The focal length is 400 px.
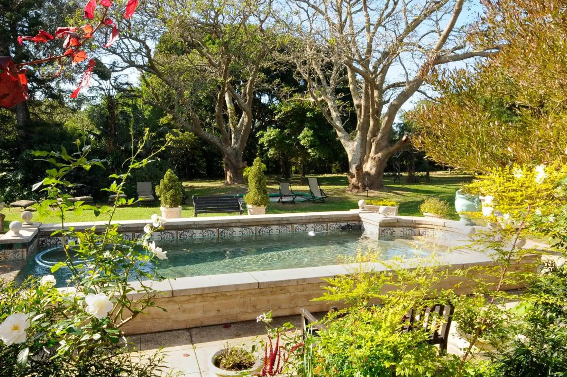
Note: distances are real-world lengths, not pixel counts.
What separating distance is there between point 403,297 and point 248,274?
8.38 feet

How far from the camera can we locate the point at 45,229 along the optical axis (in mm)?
7982

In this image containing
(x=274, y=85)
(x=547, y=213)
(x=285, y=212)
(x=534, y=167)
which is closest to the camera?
(x=547, y=213)

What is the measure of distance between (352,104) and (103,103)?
663 inches

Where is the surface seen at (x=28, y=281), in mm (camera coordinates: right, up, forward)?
(-1465, -533, 2264)

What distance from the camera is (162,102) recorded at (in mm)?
18866

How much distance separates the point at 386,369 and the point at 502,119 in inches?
202

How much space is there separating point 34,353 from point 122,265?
0.60 meters

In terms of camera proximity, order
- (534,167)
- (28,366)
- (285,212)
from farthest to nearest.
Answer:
(285,212)
(534,167)
(28,366)

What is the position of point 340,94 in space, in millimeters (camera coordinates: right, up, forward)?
(2826, 4715, 20274)

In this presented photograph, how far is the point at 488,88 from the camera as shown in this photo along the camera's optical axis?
5723 mm

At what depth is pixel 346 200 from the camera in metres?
16.3

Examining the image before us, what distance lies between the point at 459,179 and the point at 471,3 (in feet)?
48.6

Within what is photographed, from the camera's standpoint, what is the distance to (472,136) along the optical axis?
17.8 ft

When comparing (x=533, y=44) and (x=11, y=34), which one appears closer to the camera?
(x=533, y=44)

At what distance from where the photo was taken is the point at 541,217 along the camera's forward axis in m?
2.76

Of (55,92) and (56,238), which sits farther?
(55,92)

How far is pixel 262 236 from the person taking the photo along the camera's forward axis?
9.81 metres

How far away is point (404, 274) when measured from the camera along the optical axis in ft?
8.58

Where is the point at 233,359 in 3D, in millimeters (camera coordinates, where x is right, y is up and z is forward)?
(-415, -1402, 3355)

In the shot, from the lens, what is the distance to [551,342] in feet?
8.78

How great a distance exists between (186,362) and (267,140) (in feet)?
68.7

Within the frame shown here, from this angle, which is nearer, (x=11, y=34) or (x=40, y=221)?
(x=40, y=221)
